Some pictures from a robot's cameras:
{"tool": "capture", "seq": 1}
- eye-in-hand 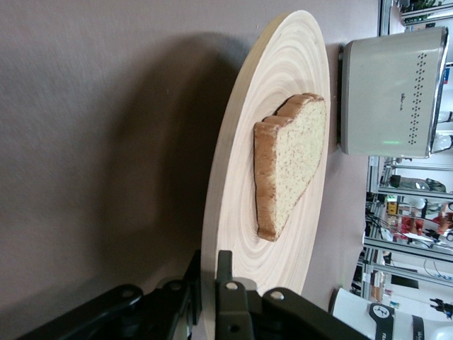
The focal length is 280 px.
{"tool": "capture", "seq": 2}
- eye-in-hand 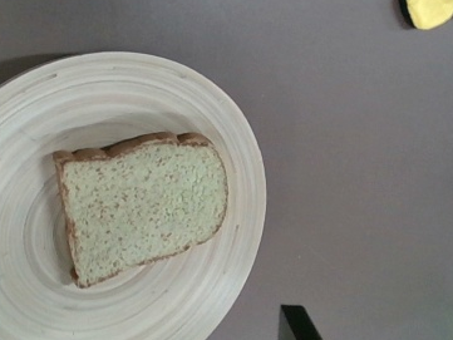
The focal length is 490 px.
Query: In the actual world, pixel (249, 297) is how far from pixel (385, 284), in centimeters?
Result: 23.5
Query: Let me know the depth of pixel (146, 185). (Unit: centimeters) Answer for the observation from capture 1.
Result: 16.3
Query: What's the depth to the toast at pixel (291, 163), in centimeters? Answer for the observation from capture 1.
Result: 24.2
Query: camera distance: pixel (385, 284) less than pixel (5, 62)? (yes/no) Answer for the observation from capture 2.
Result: No.
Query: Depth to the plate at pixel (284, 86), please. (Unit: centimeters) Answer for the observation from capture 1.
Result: 24.4
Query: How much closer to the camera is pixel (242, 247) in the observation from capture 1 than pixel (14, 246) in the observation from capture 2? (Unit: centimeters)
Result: 14.6
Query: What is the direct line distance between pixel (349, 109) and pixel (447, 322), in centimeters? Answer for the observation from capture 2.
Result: 45.4
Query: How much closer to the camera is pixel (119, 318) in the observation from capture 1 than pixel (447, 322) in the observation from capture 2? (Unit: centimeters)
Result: 71.8
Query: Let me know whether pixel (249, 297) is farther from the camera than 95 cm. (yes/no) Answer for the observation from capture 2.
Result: No.
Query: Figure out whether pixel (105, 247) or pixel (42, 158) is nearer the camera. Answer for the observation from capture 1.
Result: pixel (42, 158)
